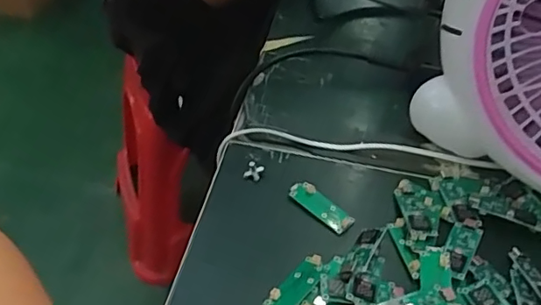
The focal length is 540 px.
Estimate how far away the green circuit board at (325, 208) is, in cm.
38.9
